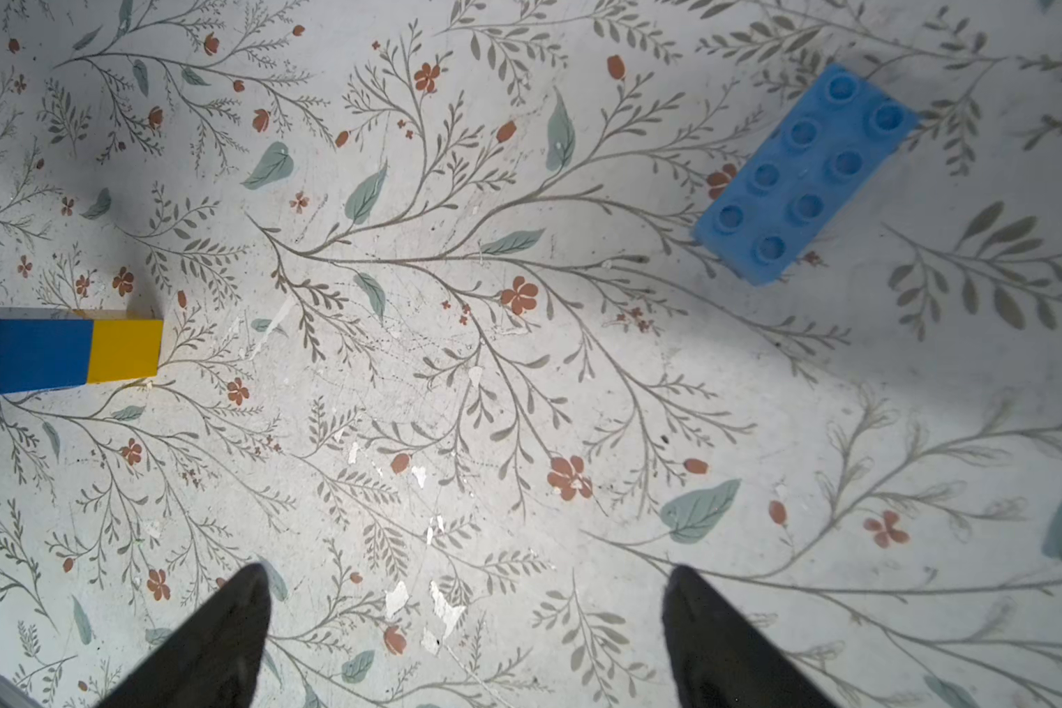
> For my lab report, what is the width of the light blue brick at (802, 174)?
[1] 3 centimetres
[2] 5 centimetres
[1]
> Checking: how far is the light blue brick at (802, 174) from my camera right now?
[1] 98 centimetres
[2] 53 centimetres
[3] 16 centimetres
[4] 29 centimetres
[3]
